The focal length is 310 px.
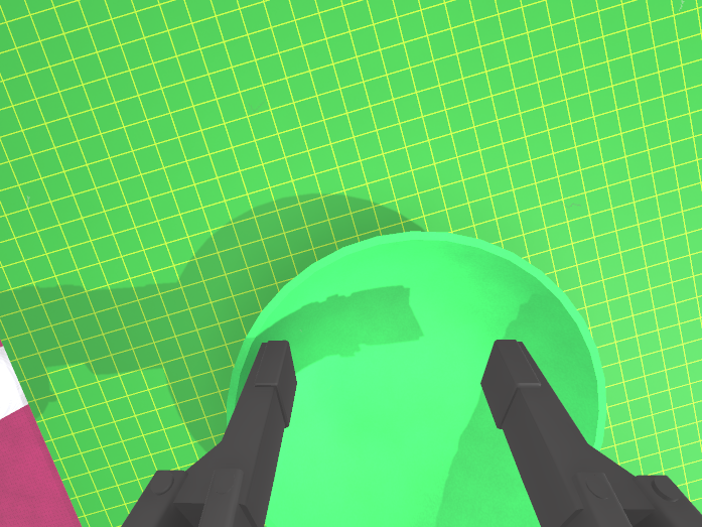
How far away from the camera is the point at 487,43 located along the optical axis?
0.440 feet

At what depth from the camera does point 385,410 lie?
14.8 cm

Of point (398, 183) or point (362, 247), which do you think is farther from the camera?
point (398, 183)

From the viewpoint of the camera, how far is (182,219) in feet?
0.461

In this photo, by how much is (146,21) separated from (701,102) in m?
0.247

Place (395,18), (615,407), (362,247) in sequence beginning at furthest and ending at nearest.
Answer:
(615,407) → (395,18) → (362,247)

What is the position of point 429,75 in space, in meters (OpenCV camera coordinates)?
(0.035, -0.083, 0.135)

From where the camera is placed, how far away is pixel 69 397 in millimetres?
149

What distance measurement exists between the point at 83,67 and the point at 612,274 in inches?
10.11

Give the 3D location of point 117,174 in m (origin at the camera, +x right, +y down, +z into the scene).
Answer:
(-0.104, -0.040, 0.138)

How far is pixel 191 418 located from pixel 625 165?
0.778 feet

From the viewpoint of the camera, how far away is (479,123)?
0.138 metres

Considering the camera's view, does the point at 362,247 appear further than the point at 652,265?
No

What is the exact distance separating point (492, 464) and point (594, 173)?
0.142m

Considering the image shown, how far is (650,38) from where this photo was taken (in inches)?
5.32

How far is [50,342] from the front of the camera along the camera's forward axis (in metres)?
0.146

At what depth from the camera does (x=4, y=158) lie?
136 millimetres

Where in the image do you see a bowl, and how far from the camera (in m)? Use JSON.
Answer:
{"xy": [414, 386], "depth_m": 0.147}
